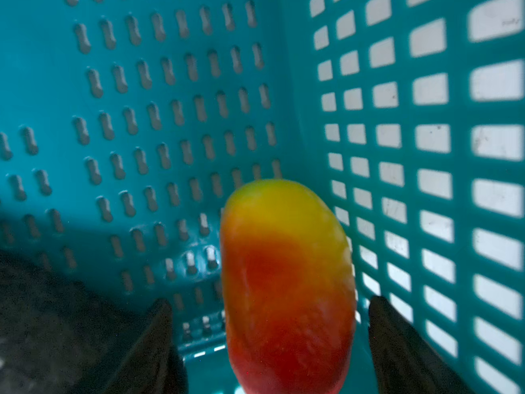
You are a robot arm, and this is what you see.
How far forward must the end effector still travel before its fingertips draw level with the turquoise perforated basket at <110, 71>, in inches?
1.7

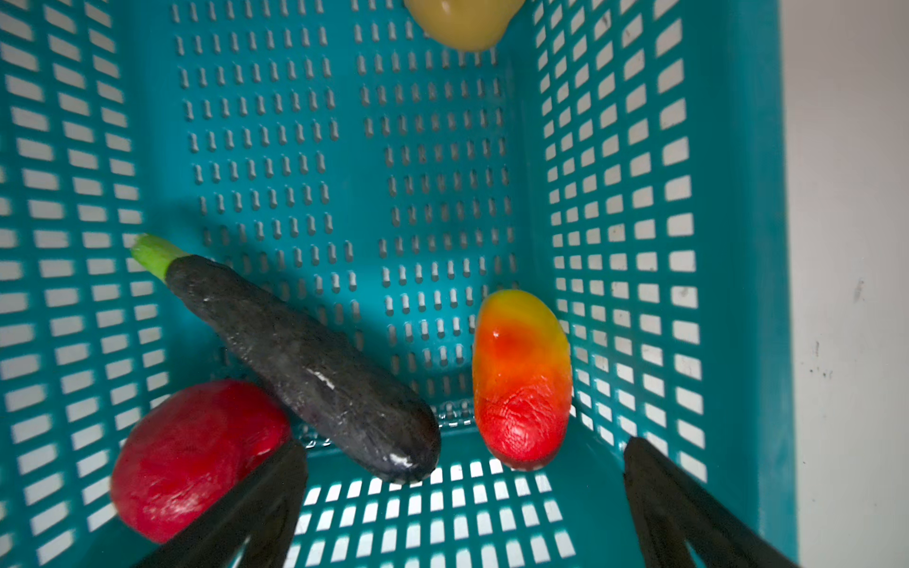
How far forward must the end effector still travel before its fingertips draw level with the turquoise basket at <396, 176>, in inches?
4.6

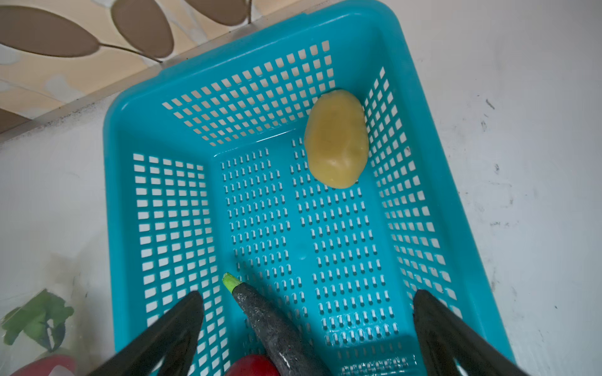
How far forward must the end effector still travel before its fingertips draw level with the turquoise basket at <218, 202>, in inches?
6.8

